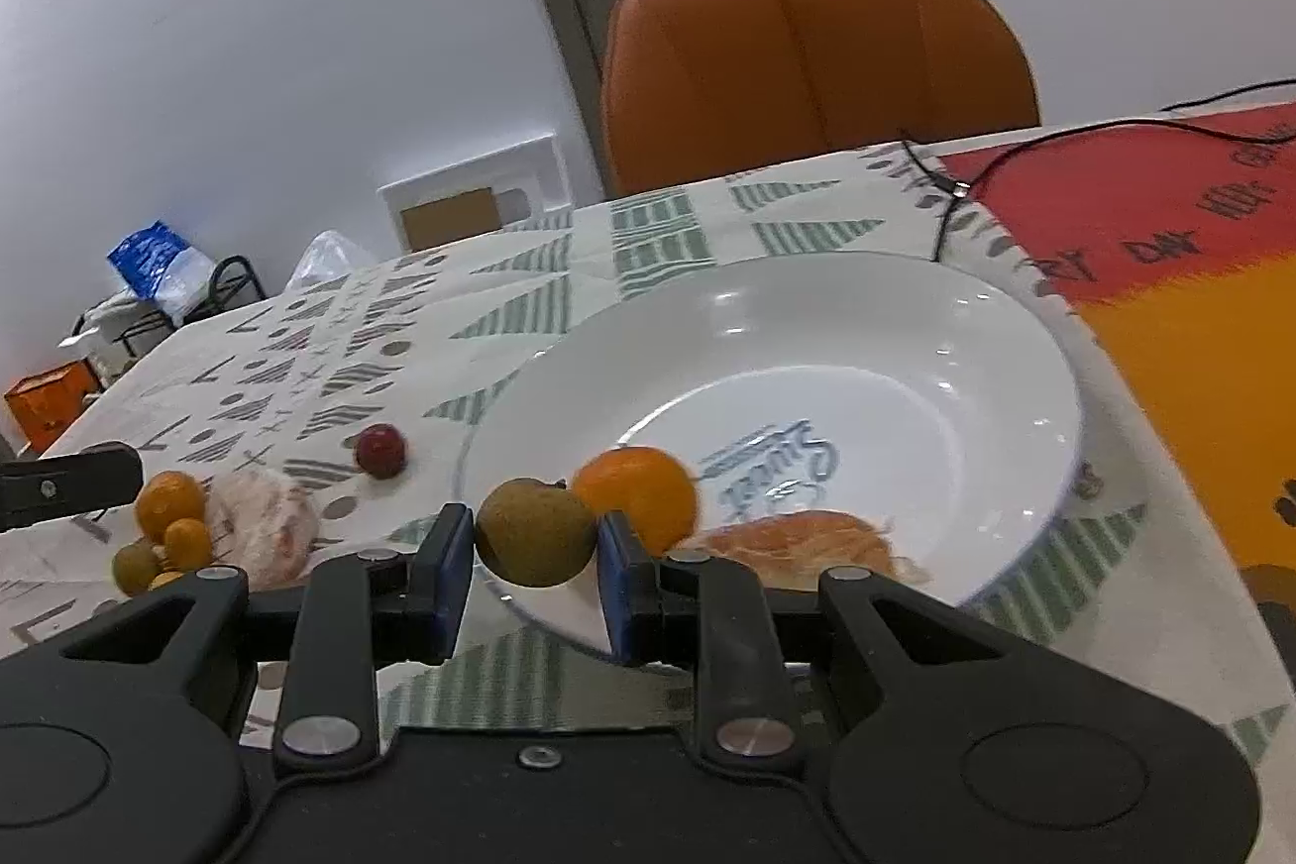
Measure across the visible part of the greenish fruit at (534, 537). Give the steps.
Physical size ≈ 2.0 cm
Opposite edges: (532, 587), (538, 481)
Size in the image = √((538 − 532)² + (587 − 481)²) = 106 px
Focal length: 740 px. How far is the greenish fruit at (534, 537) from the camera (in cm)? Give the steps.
Depth = focal length × physical size ÷ size in the image = 740 × 2.0 ÷ 106 = 14.0 cm
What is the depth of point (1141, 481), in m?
0.174
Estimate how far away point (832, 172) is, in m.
0.487
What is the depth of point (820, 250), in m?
0.390
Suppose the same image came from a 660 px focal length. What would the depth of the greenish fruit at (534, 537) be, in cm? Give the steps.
Depth = focal length × physical size ÷ size in the image = 660 × 2.0 ÷ 106 = 12.5 cm
